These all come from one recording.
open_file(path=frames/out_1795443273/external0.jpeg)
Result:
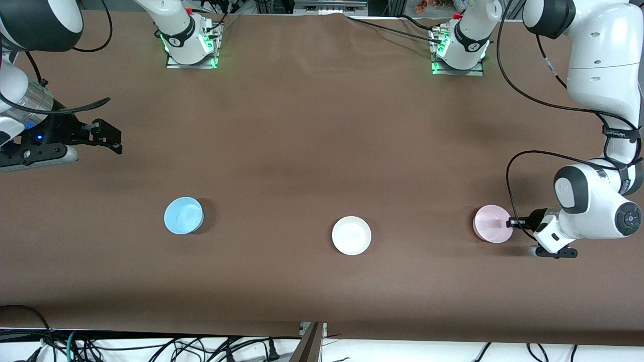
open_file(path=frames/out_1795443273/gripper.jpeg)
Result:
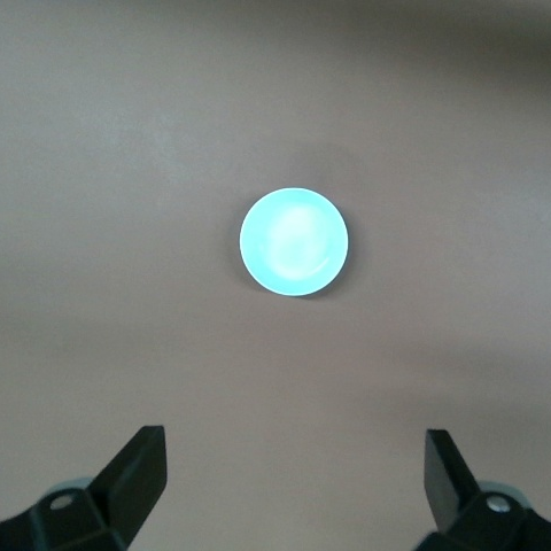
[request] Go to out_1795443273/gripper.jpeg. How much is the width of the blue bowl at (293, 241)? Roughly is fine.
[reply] Maybe 125 millimeters.
